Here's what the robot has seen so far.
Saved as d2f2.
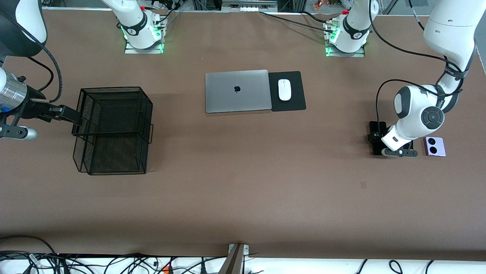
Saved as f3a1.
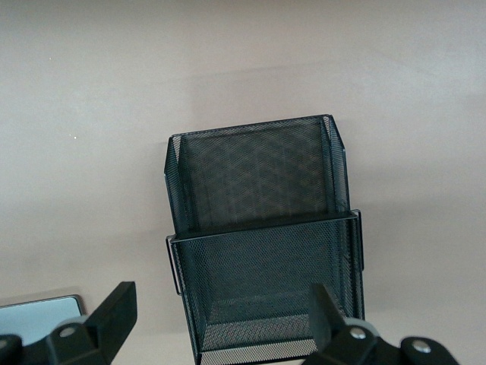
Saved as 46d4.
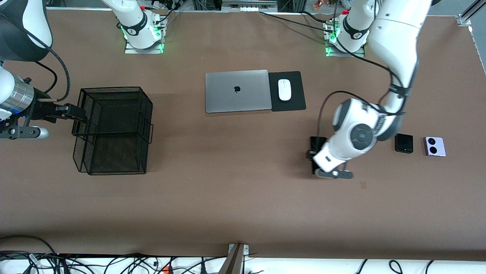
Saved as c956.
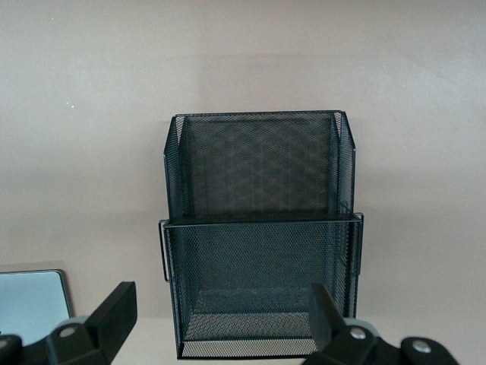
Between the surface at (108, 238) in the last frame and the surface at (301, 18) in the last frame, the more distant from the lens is the surface at (108, 238) in the last frame.
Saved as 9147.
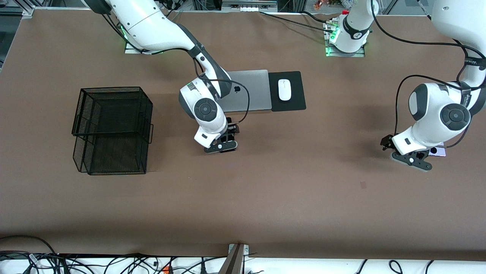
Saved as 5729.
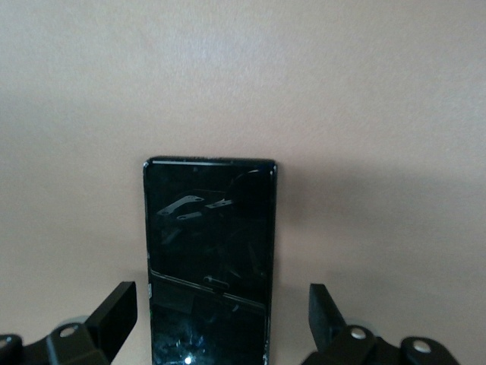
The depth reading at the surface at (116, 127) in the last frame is 16.2 centimeters.
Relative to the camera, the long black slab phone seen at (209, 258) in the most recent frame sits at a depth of 16.4 centimeters.
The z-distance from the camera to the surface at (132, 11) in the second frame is 47.5 centimeters.
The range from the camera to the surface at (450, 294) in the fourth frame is 54.7 centimeters.
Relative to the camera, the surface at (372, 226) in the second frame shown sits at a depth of 53.6 centimeters.
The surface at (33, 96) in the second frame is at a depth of 50.0 centimeters.
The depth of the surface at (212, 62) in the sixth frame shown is 15.1 centimeters.
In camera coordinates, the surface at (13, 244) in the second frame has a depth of 54.8 centimeters.
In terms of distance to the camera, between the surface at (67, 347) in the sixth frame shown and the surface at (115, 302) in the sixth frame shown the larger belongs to the surface at (115, 302) in the sixth frame shown.
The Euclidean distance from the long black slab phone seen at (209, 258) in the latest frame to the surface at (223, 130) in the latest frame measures 7.1 centimeters.
